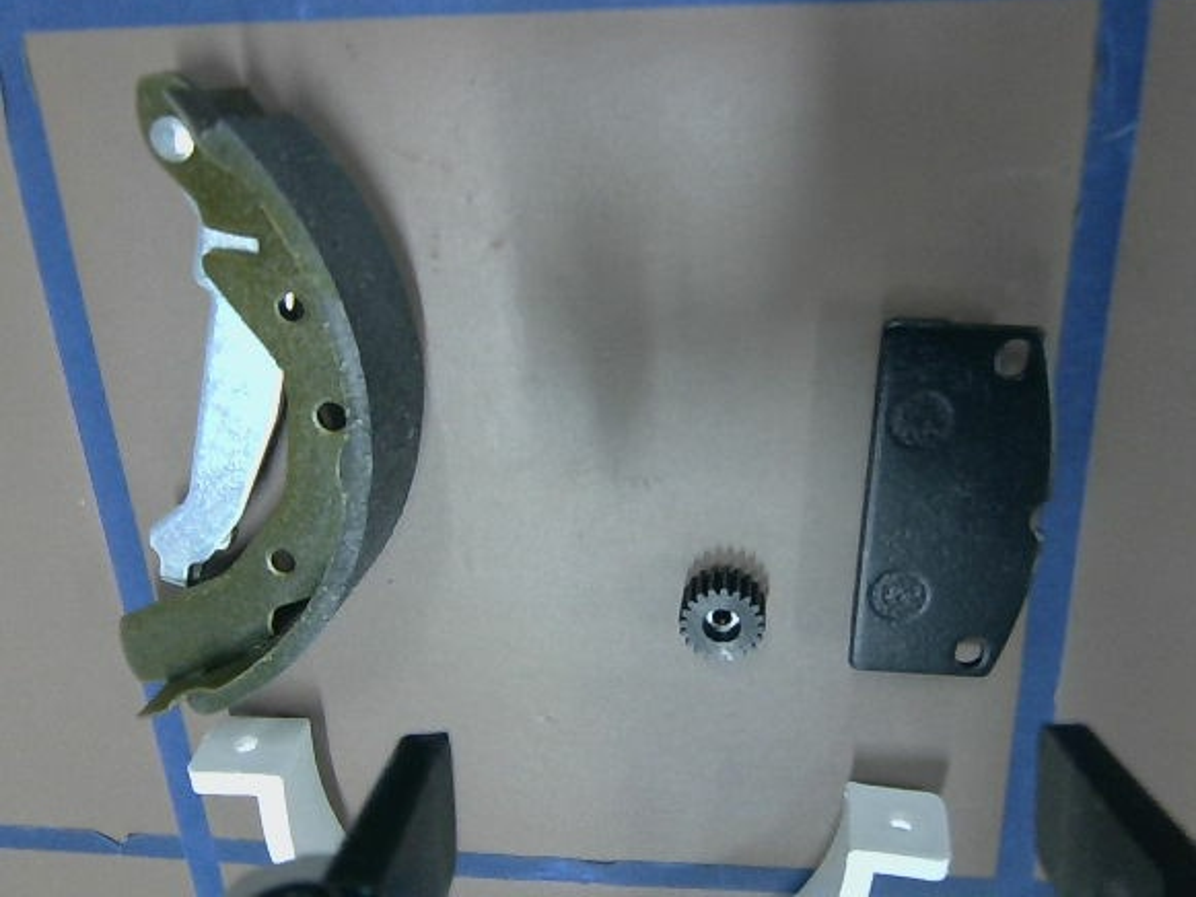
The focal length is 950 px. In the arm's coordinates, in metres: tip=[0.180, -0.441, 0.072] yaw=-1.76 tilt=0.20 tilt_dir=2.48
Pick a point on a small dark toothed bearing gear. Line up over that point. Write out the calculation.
Small dark toothed bearing gear: at (721, 620)
Going straight down, the gripper lands at: (746, 540)
Gap right in the image ≈ -0.005 m
Gap up in the image ≈ -0.020 m
Image right, in the arm's axes = (cos(yaw), sin(yaw)) = (cos(-1.76), sin(-1.76)) = (-0.188, -0.982)
Image up, in the arm's axes = (-sin(yaw), cos(yaw)) = (0.982, -0.188)
Move = gap right * image right + gap up * image up = -0.005 * (-0.188, -0.982) + (-0.020) * (0.982, -0.188) = (-0.019, 0.009) m
Goal = tip + move = (0.180, -0.441) + (-0.019, 0.009) = (0.161, -0.432) m
Length of the move = sqrt((-0.019)^2 + 0.009^2) = 0.021 m
Lined up already (within 0.02 m)? 0.021 >= 0.02, so no
